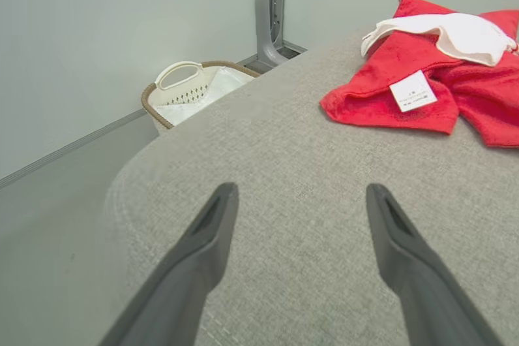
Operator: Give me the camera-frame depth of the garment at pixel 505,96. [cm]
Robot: approx. 23.2 cm
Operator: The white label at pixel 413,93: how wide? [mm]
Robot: approx. 26 mm
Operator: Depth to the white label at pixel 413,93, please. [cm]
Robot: approx. 23.7 cm
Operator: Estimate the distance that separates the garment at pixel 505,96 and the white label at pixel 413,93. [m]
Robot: approx. 0.068 m
